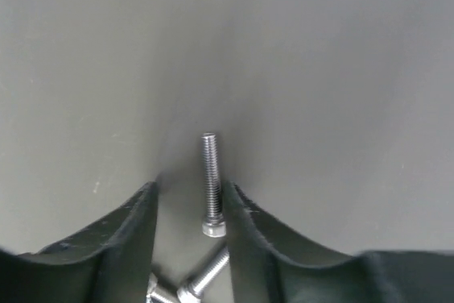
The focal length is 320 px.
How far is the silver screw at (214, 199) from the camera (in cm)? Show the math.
True span ~ 5.1 cm
Edges: (214, 134), (214, 237)
Span in pixels = 237 - 134 = 103 px
Depth = focal length * true span / span in pixels = 320 * 5.1 / 103 = 15.8 cm
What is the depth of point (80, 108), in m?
0.140
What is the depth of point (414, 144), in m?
0.146
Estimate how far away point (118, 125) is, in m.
0.142
